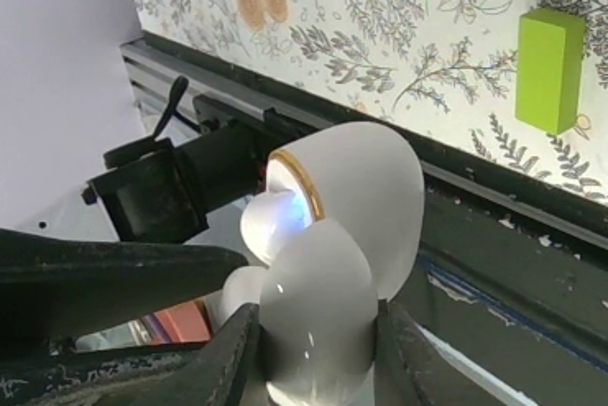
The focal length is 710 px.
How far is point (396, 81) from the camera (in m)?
0.418
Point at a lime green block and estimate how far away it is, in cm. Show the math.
Position in the image: (551, 30)
Opposite edges: (542, 129), (554, 10)
Span in pixels = √((554 − 542)² + (129 − 10)²) = 120 px
Physical span ≈ 5.2 cm
Depth = focal length × physical span ÷ span in pixels = 710 × 5.2 ÷ 120 = 30.8 cm
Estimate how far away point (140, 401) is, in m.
0.091
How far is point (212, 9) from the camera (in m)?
0.584
